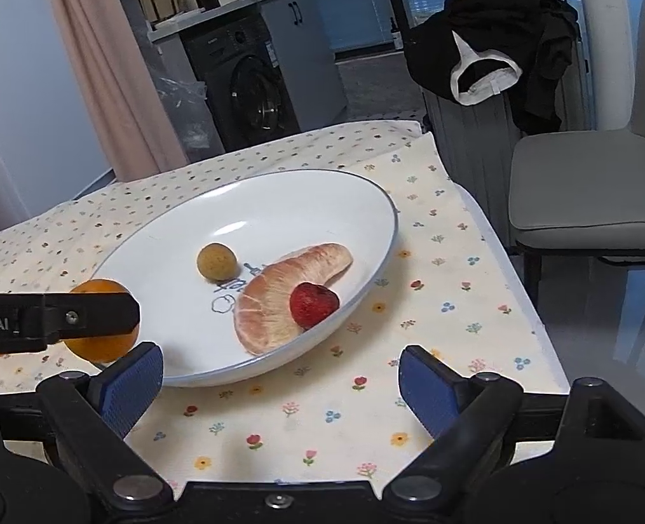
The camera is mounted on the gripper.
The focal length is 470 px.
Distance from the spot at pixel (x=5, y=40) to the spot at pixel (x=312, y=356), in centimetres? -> 120.2 cm
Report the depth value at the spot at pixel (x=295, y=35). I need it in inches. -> 89.0 in
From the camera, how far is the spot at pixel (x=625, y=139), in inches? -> 36.8 in
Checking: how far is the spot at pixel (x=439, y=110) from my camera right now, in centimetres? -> 115.1 cm
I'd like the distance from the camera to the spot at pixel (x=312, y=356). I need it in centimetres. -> 24.4 cm
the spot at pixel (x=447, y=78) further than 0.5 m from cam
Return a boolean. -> true
